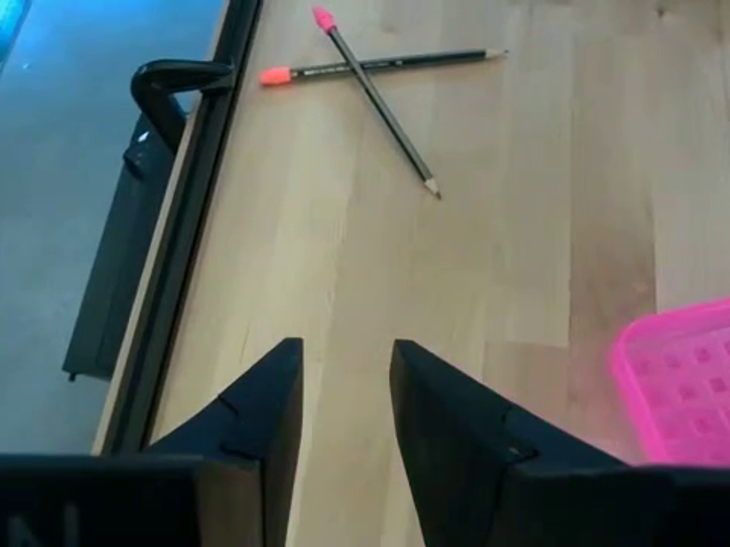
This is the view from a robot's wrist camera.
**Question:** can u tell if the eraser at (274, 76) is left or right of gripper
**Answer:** left

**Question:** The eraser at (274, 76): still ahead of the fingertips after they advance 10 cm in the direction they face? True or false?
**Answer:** True

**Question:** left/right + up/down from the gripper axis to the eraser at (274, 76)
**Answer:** Left 3.4 cm, up 7.2 cm

